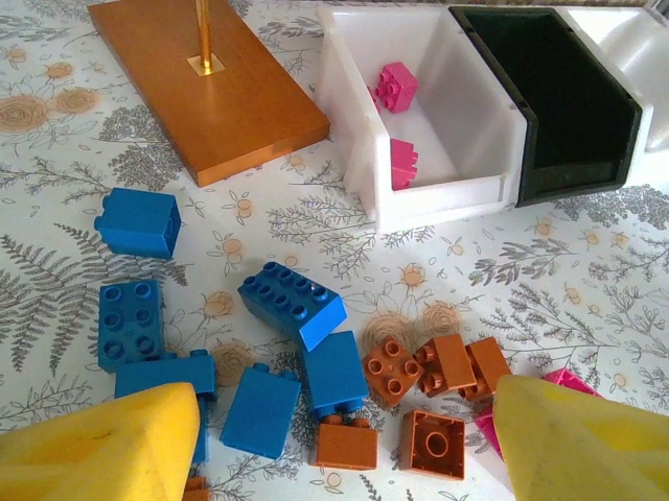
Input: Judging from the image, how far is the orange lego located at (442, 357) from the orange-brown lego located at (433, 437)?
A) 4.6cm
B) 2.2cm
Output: A
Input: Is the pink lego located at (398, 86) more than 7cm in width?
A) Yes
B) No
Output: B
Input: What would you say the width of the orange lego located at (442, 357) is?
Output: 2.8cm
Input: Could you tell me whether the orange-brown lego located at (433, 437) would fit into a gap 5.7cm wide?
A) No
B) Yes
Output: B
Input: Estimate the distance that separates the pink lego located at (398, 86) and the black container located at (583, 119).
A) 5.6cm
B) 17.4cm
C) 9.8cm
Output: B
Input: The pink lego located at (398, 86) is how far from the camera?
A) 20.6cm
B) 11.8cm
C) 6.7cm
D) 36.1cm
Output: D
